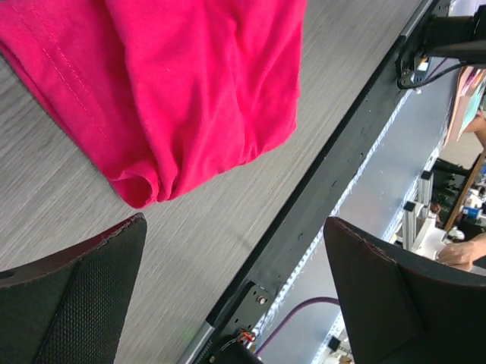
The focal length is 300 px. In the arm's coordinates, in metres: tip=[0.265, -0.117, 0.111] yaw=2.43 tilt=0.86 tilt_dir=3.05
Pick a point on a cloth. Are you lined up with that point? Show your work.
Cloth: at (171, 91)
Spot straight below the gripper: (163, 179)
Gap right in the image ≈ 0.006 m
Gap up in the image ≈ 0.056 m
Image right, in the arm's axes = (cos(yaw), sin(yaw)) = (cos(2.43), sin(2.43)) = (-0.757, 0.653)
Image up, in the arm's axes = (-sin(yaw), cos(yaw)) = (-0.653, -0.757)
Move = gap right × image right + gap up × image up = 0.006 × (-0.757, 0.653) + 0.056 × (-0.653, -0.757) = (-0.041, -0.038) m
Target = tip + move = (0.265, -0.117) + (-0.041, -0.038) = (0.224, -0.155) m
Length of the move = √((-0.041)² + (-0.038)²) = 0.056 m
Lined up (within 0.02 m)? 0.056 ≥ 0.02, so no
